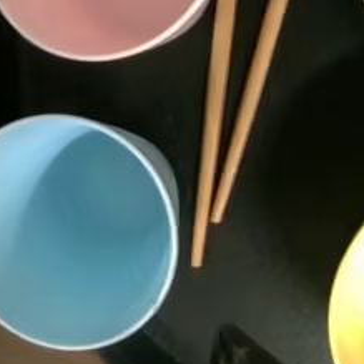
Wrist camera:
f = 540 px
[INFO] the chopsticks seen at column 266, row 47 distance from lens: 23 cm.
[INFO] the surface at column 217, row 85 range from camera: 23 cm.
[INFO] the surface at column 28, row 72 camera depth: 25 cm.
